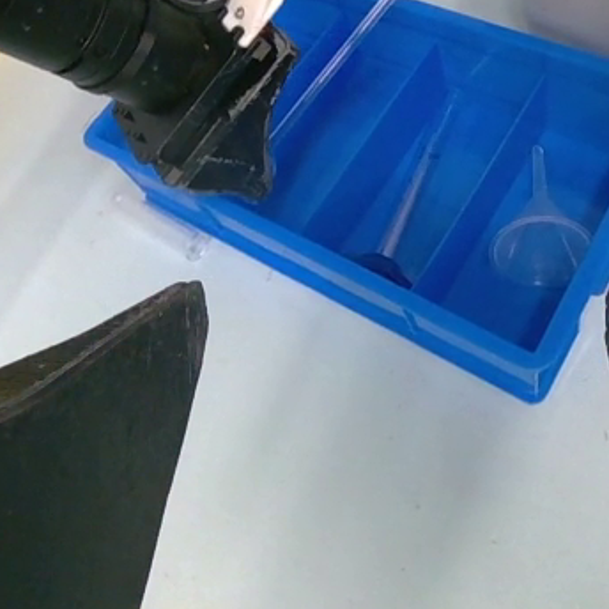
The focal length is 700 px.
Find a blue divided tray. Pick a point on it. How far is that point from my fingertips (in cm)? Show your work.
Where the fingertips would meet: pixel (402, 301), depth ~ 14.9 cm
Blue divided tray: pixel (602, 115), depth ~ 45.7 cm
Ahead = object depth - fingertip depth = 45.7 - 14.9 = 30.8 cm
Right of the fingertips ~ 13.0 cm
Down from the fingertips ~ -8.8 cm
Total distance = sqrt(ahead**2 + right**2 + down**2) = sqrt(30.8**2 + 13.0**2 + (-8.8)**2) = 34.6 cm
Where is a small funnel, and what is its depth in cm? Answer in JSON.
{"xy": [539, 248], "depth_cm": 42.8}
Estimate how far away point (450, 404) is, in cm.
42.4
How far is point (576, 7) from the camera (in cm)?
46.0
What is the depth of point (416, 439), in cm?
41.7
